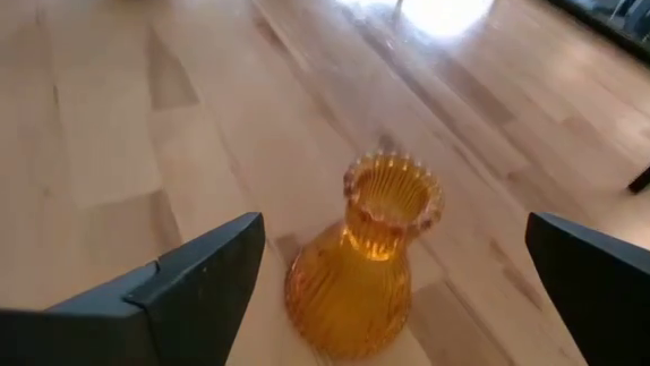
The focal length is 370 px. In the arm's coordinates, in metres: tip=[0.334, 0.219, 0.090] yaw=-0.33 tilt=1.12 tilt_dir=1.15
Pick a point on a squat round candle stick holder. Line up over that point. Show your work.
Squat round candle stick holder: at (350, 277)
Where the gripper would land: (365, 306)
Offset right in the picture: about -0.009 m
Offset up in the picture: about 0.008 m
Picture right, in the arm's axes = (cos(yaw), sin(yaw)) = (cos(-0.33), sin(-0.33)) = (0.946, -0.324)
Picture up, in the arm's axes = (-sin(yaw), cos(yaw)) = (0.324, 0.946)
Move = offset right * picture right + offset up * picture up = -0.009 * (0.946, -0.324) + 0.008 * (0.324, 0.946) = (-0.006, 0.010) m
Target = tip + move = (0.334, 0.219) + (-0.006, 0.010) = (0.328, 0.229) m
Distance to move = sqrt((-0.006)^2 + 0.010^2) = 0.012 m
Lined up before moving (within 0.02 m)? 0.012 < 0.02, so yes
